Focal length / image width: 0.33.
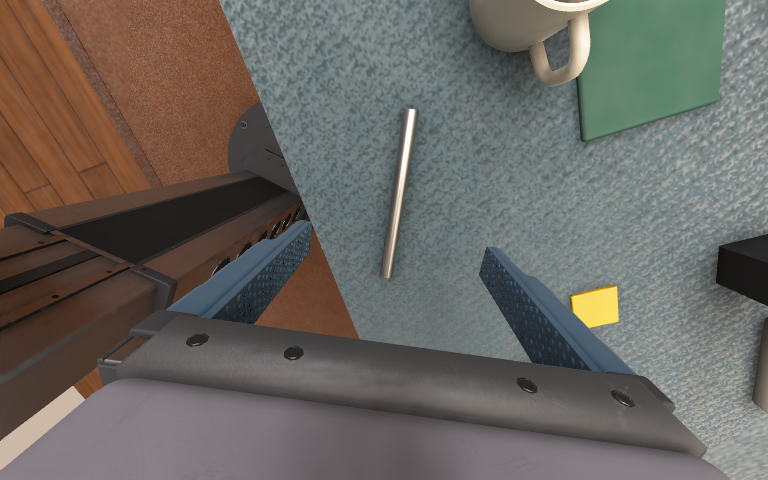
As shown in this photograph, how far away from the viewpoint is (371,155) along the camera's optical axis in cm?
29.2

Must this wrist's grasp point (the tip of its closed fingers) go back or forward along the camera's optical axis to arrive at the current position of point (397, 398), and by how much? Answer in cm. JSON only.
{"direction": "back", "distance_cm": 14.7}

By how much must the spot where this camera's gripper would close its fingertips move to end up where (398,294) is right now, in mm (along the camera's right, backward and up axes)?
(8, -140, -62)

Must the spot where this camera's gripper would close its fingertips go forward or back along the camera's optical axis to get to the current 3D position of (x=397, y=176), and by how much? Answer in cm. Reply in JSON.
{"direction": "forward", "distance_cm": 7.6}

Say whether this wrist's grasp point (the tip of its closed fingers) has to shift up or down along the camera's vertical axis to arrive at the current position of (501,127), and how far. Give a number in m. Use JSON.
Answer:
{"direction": "up", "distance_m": 0.119}

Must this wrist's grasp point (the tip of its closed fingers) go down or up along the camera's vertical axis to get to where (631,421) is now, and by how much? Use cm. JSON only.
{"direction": "down", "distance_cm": 3.5}

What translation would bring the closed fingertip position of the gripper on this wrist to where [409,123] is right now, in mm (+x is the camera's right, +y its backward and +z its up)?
(15, -58, 118)

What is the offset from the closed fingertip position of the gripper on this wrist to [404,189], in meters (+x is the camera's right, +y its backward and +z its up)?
(0.012, -0.081, 0.059)

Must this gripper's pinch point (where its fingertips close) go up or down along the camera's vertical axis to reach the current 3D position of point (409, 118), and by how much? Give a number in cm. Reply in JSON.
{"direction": "up", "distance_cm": 12.2}

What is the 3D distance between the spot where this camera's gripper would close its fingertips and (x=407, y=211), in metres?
0.11

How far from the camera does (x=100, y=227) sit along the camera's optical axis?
1.353 feet

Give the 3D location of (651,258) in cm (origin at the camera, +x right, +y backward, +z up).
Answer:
(30.7, -31.8, -2.1)

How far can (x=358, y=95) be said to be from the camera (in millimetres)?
273

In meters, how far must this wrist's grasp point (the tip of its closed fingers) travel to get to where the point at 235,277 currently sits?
0.12

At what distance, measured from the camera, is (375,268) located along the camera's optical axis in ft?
1.10

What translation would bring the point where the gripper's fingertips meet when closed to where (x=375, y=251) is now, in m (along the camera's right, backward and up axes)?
(-0.020, -0.121, -0.007)

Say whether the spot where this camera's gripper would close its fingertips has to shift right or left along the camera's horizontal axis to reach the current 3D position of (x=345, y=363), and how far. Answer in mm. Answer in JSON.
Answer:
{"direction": "left", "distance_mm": 19}

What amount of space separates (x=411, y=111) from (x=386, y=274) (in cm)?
17.3
